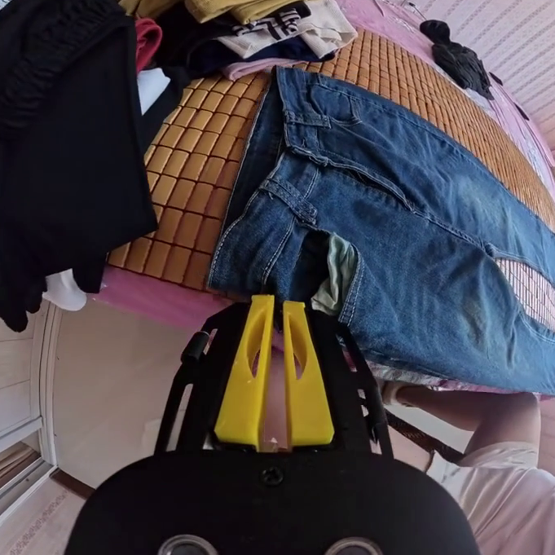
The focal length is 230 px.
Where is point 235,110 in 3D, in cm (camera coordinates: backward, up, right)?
(-29.0, 25.0, -6.2)

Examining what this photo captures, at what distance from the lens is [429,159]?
12.12 inches

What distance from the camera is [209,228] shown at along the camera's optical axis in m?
0.257

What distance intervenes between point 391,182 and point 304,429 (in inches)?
12.28

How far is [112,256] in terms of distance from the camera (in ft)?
0.762

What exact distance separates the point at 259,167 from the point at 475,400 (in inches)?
33.59

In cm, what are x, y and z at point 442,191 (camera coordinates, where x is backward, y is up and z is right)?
(-29.2, 14.1, 25.8)

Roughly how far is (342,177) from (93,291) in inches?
12.72

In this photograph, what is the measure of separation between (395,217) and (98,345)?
1036mm

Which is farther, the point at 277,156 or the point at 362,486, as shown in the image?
the point at 277,156

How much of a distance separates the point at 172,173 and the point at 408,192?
0.314m

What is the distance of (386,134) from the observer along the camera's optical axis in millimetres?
296

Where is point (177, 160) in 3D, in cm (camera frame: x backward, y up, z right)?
(-26.3, 15.5, -13.0)

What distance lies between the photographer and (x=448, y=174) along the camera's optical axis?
0.312 meters

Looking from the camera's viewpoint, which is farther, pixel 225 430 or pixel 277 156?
pixel 277 156

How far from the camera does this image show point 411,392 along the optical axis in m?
0.736

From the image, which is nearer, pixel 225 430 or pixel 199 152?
pixel 225 430

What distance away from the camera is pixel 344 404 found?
6.5 cm

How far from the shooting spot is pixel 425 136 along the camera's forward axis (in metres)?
0.314

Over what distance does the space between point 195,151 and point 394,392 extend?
3.353 ft

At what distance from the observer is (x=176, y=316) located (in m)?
0.256
